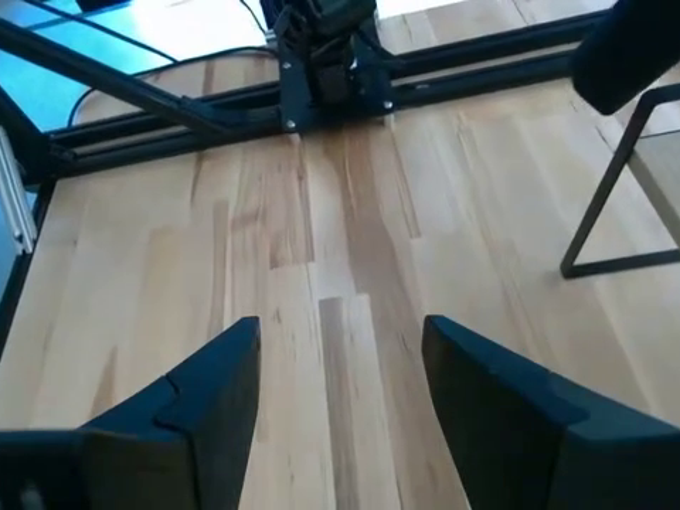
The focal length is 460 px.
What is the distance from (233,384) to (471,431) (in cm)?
4.4

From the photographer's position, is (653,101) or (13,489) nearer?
(13,489)

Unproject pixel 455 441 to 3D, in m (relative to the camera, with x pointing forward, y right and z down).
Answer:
(0.091, 0.022, 0.036)

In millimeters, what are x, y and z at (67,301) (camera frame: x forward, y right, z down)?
(442, -276, 47)

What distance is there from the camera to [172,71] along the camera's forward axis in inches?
24.57

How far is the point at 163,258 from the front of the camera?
1.490 ft

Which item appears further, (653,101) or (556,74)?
(556,74)

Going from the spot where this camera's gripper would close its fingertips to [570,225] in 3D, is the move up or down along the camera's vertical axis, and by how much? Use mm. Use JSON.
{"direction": "up", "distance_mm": 44}

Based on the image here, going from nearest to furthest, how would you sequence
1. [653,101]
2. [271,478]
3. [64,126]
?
[653,101] → [271,478] → [64,126]

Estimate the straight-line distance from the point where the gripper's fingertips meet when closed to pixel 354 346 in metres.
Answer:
0.276

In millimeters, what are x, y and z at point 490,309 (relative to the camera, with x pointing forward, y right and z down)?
(382, 122, 44)

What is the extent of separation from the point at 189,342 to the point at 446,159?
1.007ft

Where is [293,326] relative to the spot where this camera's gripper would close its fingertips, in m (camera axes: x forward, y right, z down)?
(0.287, -0.043, 0.044)

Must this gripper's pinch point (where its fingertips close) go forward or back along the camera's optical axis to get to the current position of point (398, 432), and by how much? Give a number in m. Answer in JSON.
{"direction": "forward", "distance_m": 0.230}

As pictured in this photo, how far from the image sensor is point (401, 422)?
1.126 ft

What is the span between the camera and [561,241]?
1.330 ft

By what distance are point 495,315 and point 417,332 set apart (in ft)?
0.208

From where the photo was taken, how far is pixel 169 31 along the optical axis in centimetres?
67.6

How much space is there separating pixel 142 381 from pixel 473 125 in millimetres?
411

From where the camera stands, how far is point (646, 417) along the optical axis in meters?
0.064

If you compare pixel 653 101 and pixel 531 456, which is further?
pixel 653 101

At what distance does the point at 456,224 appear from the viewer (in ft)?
1.408

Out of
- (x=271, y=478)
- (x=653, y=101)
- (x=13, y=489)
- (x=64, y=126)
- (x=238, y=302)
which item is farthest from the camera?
(x=64, y=126)

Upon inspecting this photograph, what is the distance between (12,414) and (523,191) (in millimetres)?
506

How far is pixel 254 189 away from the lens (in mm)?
489

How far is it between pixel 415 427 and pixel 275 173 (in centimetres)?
29.3

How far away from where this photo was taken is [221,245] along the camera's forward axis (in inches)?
17.85
